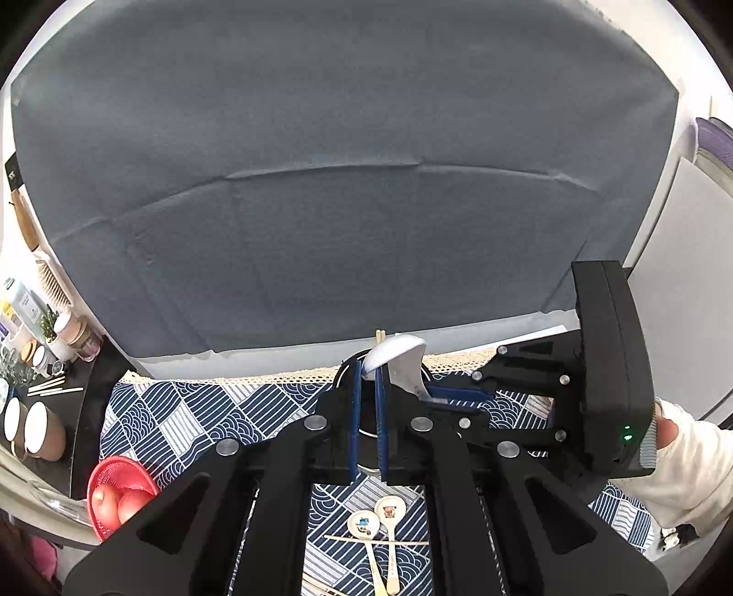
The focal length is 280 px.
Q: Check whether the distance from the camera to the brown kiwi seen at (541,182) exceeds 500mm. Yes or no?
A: I can't spot any brown kiwi.
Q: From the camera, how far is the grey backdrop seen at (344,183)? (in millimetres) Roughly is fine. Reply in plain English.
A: From the viewpoint of this photo, the grey backdrop seen at (344,183) is 286mm away.
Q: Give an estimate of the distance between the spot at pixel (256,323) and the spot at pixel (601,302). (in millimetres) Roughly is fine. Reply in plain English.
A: Taking depth into account, the spot at pixel (256,323) and the spot at pixel (601,302) are 435mm apart.
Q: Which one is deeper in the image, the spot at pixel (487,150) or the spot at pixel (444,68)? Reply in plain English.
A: Measured from the camera, the farther of the spot at pixel (444,68) and the spot at pixel (487,150) is the spot at pixel (487,150).
